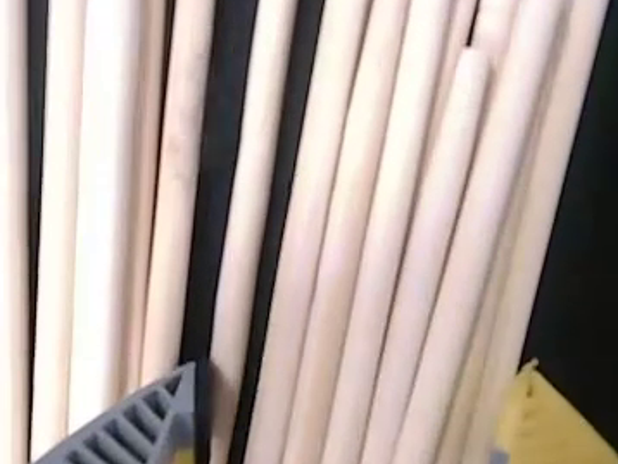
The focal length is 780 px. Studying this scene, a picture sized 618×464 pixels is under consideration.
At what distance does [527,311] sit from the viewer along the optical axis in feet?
0.360

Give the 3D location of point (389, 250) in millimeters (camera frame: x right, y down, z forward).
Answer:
(11, 3, 109)

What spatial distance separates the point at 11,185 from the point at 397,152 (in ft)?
0.178

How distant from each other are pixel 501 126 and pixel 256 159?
0.106ft

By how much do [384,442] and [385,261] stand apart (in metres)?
0.027

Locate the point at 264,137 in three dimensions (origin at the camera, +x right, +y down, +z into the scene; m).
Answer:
(-0.006, -0.013, 0.107)

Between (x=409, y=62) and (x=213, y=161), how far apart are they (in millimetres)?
29

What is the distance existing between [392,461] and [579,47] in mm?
61

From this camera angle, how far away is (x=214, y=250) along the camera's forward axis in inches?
4.43

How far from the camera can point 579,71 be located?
104 mm

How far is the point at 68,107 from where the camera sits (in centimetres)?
10.7

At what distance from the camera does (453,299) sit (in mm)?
109

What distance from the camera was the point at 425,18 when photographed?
0.339ft

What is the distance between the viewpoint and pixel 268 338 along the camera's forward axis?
0.114m

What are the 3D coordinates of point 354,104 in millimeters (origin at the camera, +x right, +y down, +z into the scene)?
(6, -17, 108)

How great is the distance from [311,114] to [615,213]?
4.2 centimetres

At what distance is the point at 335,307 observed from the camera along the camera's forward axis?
0.365 ft

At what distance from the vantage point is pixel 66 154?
109 millimetres
